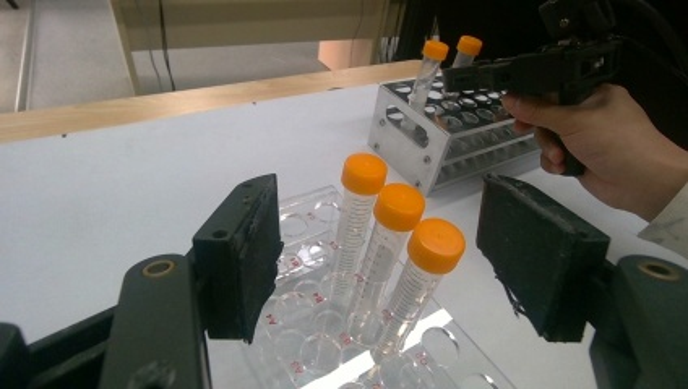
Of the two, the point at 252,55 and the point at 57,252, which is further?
the point at 252,55

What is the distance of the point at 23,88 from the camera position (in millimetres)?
1691

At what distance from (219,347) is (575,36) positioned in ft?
1.10

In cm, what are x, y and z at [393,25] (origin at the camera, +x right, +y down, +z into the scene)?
(24.7, -84.6, 174.8)

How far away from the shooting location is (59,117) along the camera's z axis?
0.40m

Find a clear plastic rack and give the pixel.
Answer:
(313,219)

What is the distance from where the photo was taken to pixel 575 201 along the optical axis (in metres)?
0.37

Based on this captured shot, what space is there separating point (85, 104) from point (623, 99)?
56.0 centimetres

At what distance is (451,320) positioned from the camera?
16.9 centimetres

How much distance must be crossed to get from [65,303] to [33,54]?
252.6cm

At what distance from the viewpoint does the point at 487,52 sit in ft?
4.14

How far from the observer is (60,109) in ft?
1.36

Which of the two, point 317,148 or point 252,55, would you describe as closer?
point 317,148

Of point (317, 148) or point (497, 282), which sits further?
point (317, 148)

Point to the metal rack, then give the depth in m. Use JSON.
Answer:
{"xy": [430, 153], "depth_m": 0.325}

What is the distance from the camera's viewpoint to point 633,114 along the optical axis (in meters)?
0.27

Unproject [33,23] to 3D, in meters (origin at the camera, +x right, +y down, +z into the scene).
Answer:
(-2.056, -1.135, 2.320)

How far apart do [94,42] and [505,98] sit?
2.73 meters

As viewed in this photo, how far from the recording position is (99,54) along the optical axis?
2.10 m
